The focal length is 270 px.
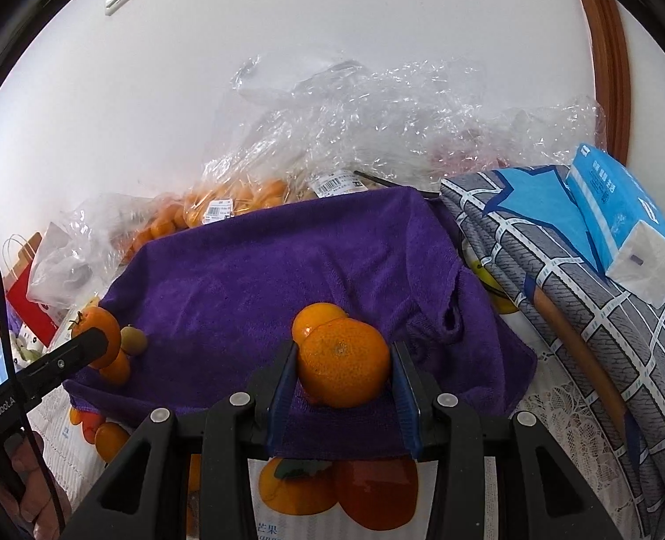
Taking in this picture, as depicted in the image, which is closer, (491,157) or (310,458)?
(310,458)

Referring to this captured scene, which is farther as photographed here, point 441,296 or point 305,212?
point 305,212

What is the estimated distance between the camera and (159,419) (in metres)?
0.060

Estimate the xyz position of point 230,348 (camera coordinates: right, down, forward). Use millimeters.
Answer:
(-74, 56, 181)

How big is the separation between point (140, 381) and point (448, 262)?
248 millimetres

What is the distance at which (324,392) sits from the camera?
99mm

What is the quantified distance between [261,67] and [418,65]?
0.716 ft

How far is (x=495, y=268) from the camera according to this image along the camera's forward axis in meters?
0.171

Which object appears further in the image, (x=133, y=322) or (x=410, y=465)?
(x=133, y=322)

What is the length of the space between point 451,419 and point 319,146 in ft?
1.078

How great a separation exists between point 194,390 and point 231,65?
411 millimetres

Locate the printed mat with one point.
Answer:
(339, 522)

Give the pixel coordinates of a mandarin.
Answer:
(344,362)

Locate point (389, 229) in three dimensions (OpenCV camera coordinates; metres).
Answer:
(0.050, -0.036, 0.233)

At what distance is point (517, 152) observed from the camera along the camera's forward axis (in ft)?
0.901

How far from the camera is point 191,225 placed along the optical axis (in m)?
0.354

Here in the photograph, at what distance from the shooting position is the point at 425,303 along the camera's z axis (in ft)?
0.511

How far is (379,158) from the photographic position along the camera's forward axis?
288 millimetres

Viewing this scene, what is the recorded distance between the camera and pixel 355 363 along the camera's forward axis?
9.9cm
